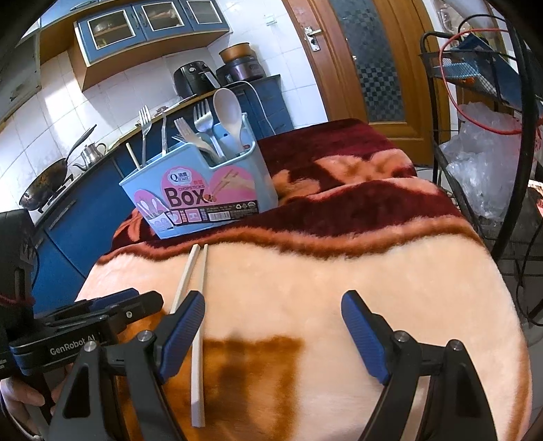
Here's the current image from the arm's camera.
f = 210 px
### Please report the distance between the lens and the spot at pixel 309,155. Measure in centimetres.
32.3 cm.

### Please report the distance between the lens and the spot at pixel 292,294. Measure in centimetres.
14.2 cm.

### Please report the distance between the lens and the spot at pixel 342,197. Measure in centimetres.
20.3 cm.

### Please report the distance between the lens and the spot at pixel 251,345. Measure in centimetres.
12.1 cm.

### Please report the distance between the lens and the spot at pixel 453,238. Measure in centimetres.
12.0 cm.

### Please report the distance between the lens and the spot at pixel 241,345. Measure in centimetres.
12.2 cm.

